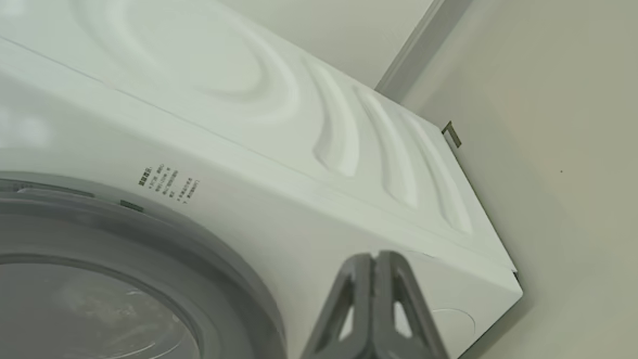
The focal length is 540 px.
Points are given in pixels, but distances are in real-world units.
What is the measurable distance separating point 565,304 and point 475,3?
29.01 inches

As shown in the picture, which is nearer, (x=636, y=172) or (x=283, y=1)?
(x=636, y=172)

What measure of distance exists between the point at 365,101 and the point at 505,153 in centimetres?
23.9

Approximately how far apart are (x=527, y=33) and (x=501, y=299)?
49.0 centimetres

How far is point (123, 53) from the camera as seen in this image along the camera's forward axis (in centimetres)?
49.6

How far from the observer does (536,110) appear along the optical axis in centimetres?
77.7

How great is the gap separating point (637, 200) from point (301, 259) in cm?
37.1

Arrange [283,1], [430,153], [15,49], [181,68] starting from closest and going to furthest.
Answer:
[15,49] → [181,68] → [430,153] → [283,1]

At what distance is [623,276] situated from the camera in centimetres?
52.7

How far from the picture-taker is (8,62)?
0.426m

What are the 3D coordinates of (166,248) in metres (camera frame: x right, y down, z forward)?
(-0.132, 0.061, 0.489)

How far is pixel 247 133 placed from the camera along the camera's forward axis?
1.686 feet

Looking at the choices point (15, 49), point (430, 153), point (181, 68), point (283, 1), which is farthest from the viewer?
point (283, 1)

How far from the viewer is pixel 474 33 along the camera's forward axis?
3.490ft

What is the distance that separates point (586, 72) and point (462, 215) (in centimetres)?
28.1

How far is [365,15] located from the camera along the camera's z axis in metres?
1.071

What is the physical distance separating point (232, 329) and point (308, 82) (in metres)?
0.308

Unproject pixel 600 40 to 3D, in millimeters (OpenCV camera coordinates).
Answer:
(393, -195, 709)

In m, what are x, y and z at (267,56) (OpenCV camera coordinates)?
(-0.059, -0.148, 0.659)

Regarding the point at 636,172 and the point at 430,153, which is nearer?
the point at 636,172

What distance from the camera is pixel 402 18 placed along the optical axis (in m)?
1.077

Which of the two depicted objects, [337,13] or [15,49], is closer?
[15,49]

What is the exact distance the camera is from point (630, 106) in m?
0.612
